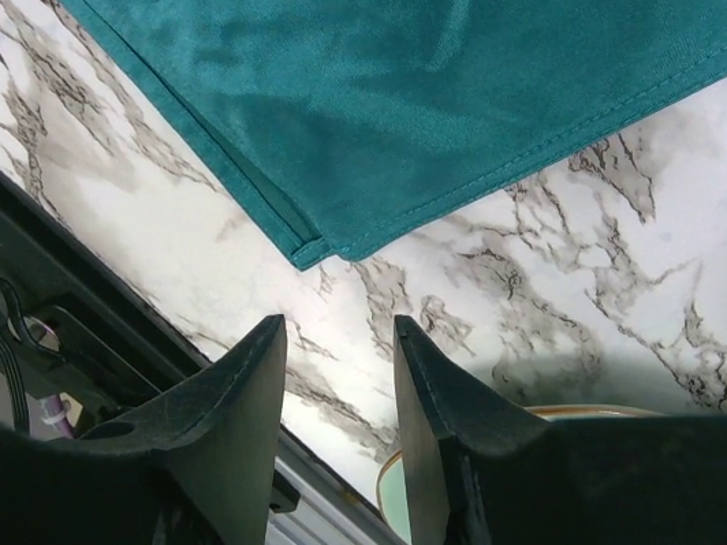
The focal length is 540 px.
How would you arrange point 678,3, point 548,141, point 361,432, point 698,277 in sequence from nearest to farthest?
point 678,3 → point 548,141 → point 698,277 → point 361,432

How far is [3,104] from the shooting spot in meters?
0.195

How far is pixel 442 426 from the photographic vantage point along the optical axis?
0.248ft

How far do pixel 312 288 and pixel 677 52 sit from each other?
0.485 feet

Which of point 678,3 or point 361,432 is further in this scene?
point 361,432

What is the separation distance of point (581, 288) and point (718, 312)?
0.148 ft

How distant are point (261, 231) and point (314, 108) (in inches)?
2.41

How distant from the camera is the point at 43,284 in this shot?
26.4 cm

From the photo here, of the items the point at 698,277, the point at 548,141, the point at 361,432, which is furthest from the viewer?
the point at 361,432

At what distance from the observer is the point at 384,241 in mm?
191

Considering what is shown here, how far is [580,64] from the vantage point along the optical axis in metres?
0.138

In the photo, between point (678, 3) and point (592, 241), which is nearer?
point (678, 3)

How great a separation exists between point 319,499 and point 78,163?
25.1cm

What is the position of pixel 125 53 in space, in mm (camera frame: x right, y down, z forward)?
(-76, -69, 166)

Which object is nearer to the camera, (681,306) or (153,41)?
(153,41)

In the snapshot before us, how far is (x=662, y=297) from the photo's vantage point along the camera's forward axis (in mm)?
183

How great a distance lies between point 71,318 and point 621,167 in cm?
25.7

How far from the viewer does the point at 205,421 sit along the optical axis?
79 millimetres

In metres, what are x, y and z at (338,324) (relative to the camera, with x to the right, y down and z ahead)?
(-0.011, 0.022, 0.232)

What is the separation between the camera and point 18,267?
0.850 feet

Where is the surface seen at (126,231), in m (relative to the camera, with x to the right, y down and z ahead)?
(-0.100, -0.017, 0.225)

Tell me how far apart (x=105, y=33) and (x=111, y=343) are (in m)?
0.169

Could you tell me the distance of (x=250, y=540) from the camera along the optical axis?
0.333 ft
